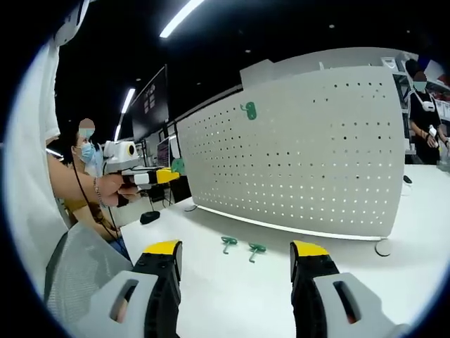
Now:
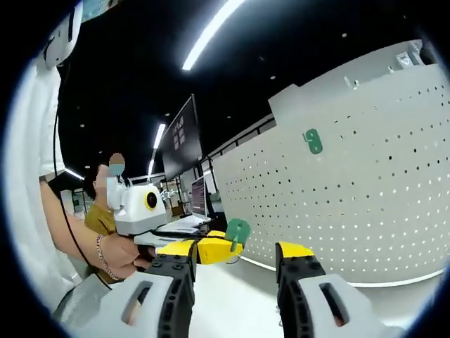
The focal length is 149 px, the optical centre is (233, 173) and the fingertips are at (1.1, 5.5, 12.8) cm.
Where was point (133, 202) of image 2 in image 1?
[121, 150]
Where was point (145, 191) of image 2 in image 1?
[128, 144]
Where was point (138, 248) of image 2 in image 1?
[123, 179]
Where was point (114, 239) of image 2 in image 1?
[107, 176]
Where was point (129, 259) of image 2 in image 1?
[116, 188]
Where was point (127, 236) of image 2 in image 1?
[116, 173]
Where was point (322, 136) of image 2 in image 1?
[257, 109]
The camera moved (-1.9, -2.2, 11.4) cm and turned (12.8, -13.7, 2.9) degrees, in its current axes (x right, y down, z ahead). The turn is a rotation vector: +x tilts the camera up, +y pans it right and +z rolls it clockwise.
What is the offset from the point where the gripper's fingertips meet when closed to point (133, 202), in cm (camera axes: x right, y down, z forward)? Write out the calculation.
In image 1: (121, 150)
Lens distortion: too large to triangulate
Depth ≈ 15.6 cm
Right of the camera ≈ -12.7 cm
Down from the camera ≈ 3.7 cm
From the fingertips = (right, down, depth) - fingertips = (-12.7, 3.7, 15.6) - (1.1, 5.5, 12.8) = (-13.8, -1.8, 2.8) cm
Between the fingers? no
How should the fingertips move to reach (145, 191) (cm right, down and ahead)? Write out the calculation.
In image 1: (128, 144)
Lens distortion: too large to triangulate
Depth ≈ 17.6 cm
Right of the camera ≈ -11.8 cm
Down from the camera ≈ 2.5 cm
From the fingertips = (right, down, depth) - fingertips = (-11.8, 2.5, 17.6) - (1.1, 5.5, 12.8) = (-12.9, -3.0, 4.8) cm
Between the fingers? no
